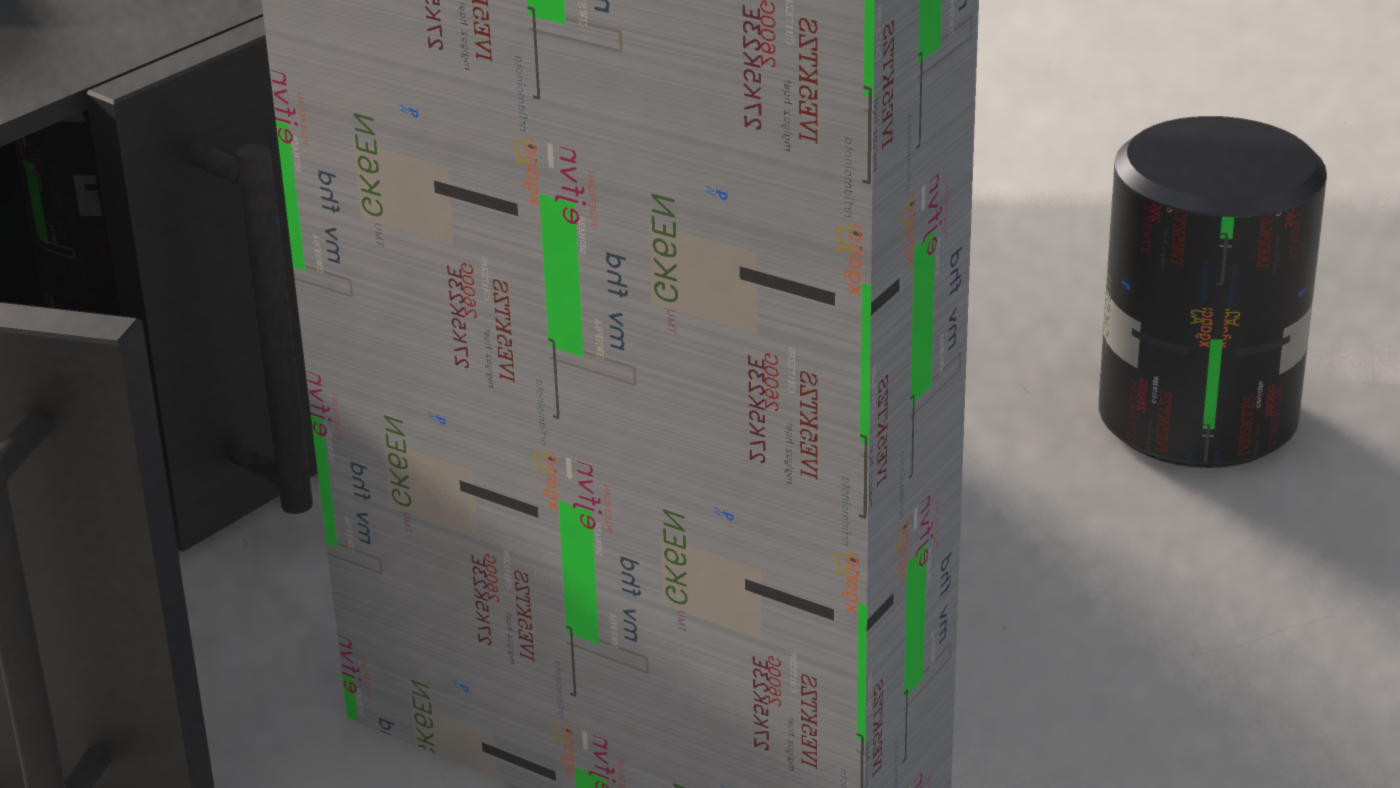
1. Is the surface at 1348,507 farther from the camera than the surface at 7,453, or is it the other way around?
The surface at 1348,507
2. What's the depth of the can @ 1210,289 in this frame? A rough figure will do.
91 cm
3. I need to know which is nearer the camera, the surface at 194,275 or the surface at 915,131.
The surface at 915,131
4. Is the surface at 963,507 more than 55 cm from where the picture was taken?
Yes
